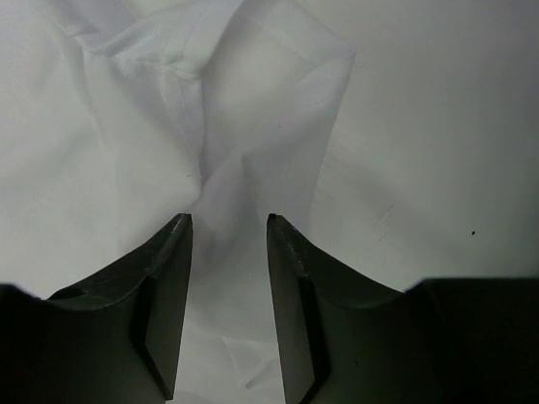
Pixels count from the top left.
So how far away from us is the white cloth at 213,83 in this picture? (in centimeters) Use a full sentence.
Measured from the camera, the white cloth at 213,83 is 16.9 centimeters away.
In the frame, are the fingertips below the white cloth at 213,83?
Yes.
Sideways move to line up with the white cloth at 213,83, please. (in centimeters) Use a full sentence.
The sideways correction needed to align the end effector with the white cloth at 213,83 is 0.7 centimeters left.
